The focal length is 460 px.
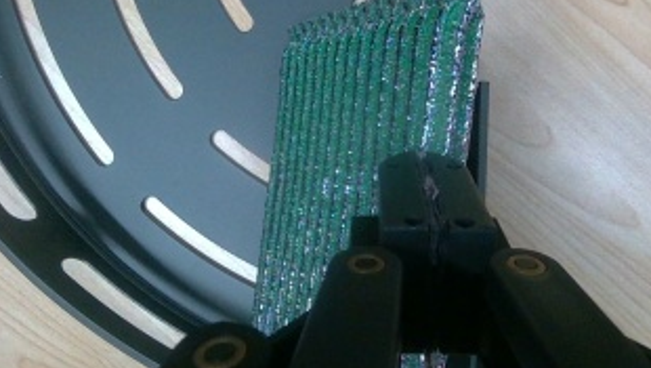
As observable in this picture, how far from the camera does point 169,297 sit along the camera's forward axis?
0.656 feet

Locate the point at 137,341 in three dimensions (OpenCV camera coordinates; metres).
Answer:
(-0.065, 0.055, 0.167)

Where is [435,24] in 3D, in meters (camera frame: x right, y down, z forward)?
(0.028, -0.041, 0.113)

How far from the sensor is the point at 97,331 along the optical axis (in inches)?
6.42

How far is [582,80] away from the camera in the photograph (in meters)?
0.18

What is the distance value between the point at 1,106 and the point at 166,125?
7.0 cm

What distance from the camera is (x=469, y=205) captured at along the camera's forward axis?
0.08 metres

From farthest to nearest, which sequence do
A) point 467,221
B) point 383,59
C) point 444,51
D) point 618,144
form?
point 618,144 → point 383,59 → point 444,51 → point 467,221

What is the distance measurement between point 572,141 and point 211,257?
0.519 feet

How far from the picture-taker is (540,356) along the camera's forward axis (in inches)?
2.11

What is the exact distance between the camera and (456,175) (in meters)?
0.10

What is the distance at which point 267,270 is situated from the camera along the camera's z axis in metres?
0.18

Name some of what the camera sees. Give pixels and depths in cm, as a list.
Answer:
- green board (374,118): 13.5 cm
- slotted tray (95,36): 19.8 cm

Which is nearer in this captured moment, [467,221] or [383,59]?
[467,221]

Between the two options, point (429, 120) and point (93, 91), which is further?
point (93, 91)

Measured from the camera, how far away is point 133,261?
0.20m

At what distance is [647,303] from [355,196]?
13.9 centimetres

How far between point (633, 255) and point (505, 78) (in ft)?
0.30
